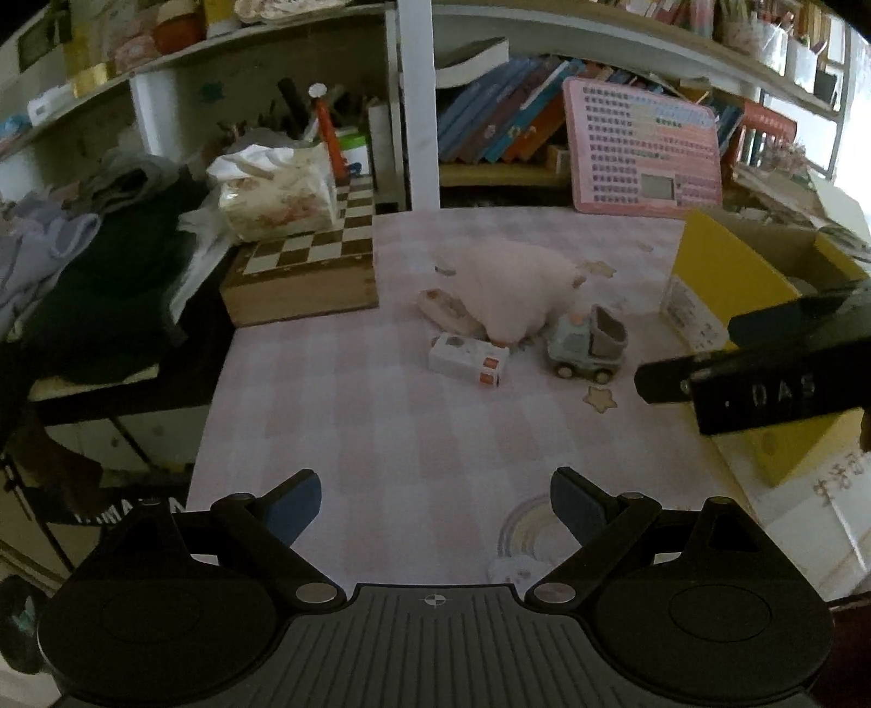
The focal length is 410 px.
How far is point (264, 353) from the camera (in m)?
0.328
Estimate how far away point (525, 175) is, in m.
0.545
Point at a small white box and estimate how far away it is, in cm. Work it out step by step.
Location: (458, 357)
Opposite edges: (430, 349), (504, 369)
Size in the image = √((504 - 430)² + (369 - 349)²) = 77 px
Real size ≈ 5.6 cm
Distance from the camera = focal length × real size / size in the image = 410 × 5.6 / 77 = 29.8 cm
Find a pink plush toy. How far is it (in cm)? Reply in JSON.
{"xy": [512, 286], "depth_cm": 29.8}
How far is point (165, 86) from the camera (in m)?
0.429
